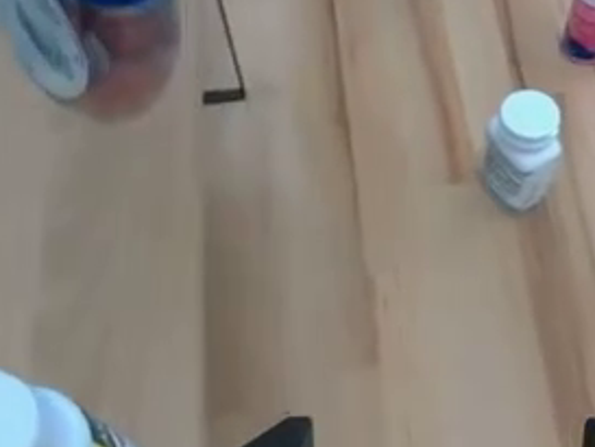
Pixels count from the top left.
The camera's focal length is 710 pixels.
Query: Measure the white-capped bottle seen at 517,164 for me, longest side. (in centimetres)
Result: It's about 8.8 cm long.
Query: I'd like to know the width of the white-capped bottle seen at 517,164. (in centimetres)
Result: I'd put it at 5.0 cm.
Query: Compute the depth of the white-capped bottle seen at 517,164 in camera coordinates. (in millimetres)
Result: Estimated at 480 mm.
